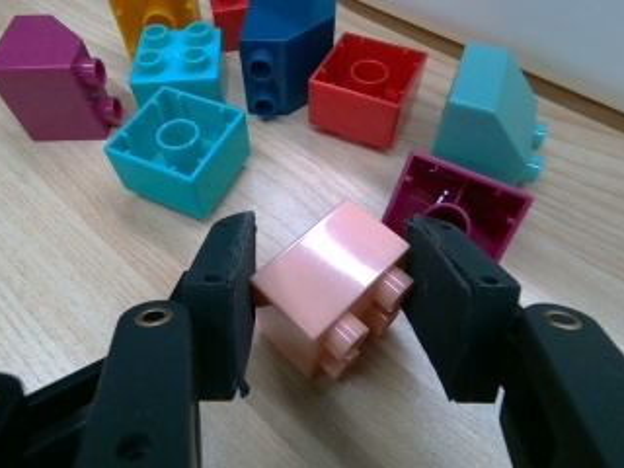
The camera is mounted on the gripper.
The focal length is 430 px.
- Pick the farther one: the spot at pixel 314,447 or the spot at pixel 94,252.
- The spot at pixel 94,252.
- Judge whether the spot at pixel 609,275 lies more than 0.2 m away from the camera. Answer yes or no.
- No.
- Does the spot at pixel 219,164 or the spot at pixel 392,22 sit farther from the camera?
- The spot at pixel 392,22.
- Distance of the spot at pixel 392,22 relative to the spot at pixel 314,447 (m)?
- 0.182 m.
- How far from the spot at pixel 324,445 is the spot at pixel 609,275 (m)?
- 0.096 m.
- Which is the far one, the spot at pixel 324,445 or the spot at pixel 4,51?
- The spot at pixel 4,51.
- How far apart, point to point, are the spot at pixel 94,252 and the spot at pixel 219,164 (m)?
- 0.048 m.
